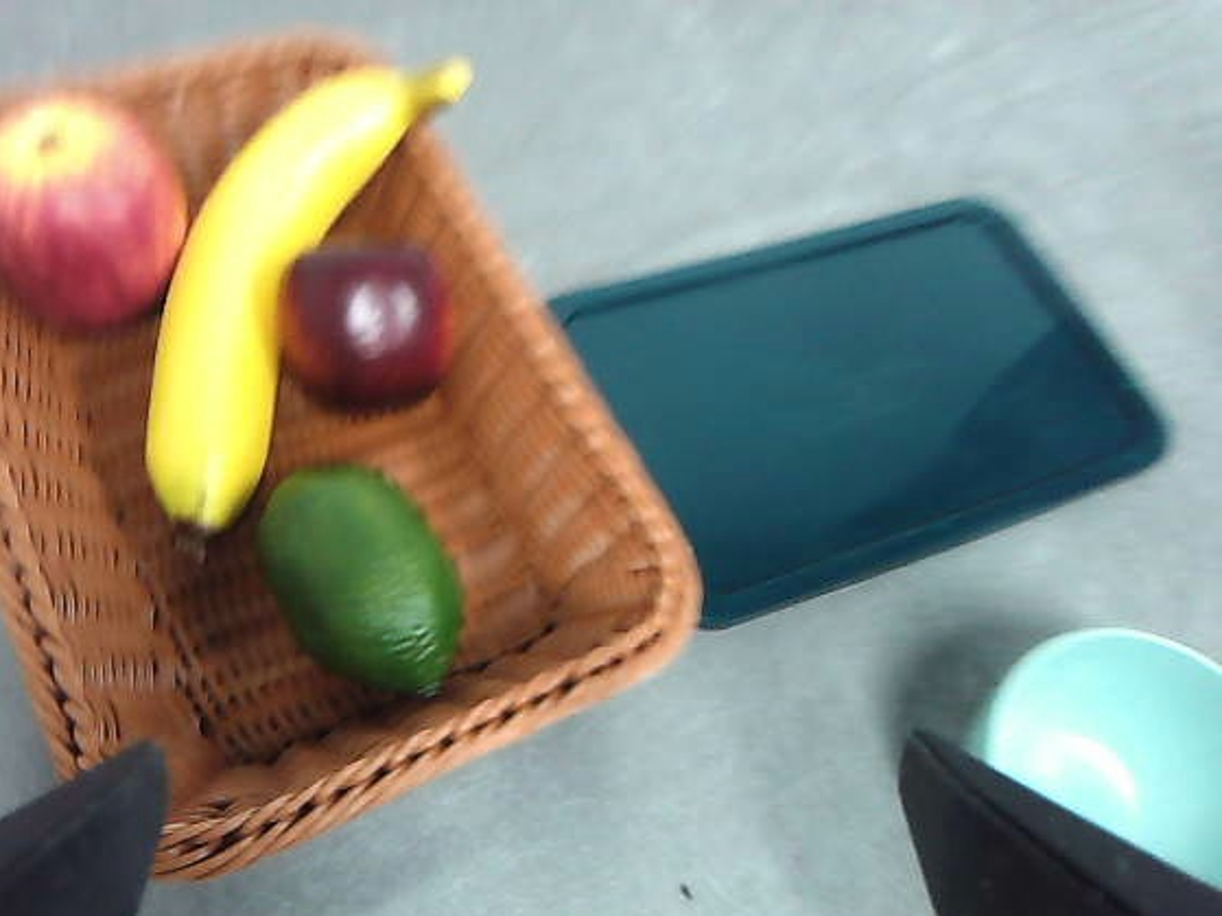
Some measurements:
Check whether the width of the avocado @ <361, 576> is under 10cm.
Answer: Yes
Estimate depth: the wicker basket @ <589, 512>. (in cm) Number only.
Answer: 34.5
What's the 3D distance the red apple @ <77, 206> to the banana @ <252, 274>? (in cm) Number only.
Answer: 5.9
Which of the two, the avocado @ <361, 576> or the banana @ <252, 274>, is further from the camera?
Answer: banana
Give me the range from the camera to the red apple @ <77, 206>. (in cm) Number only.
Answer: 33.5
